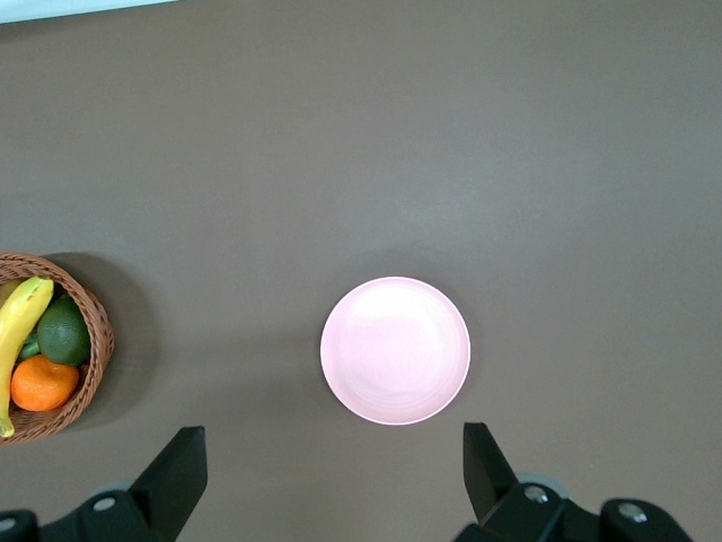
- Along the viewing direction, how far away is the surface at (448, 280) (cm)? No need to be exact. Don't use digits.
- Fifty-nine centimetres
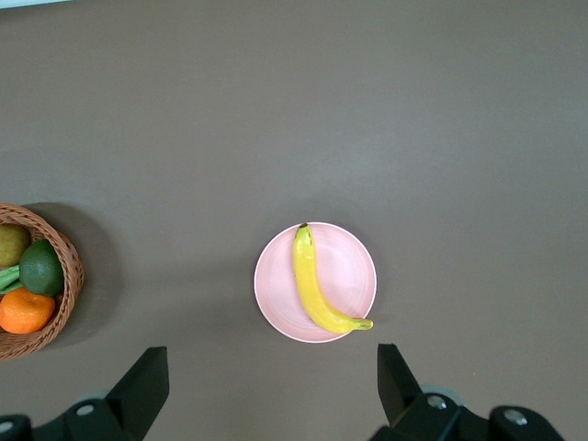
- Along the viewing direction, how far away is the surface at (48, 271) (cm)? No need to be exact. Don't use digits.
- Fifty-three centimetres
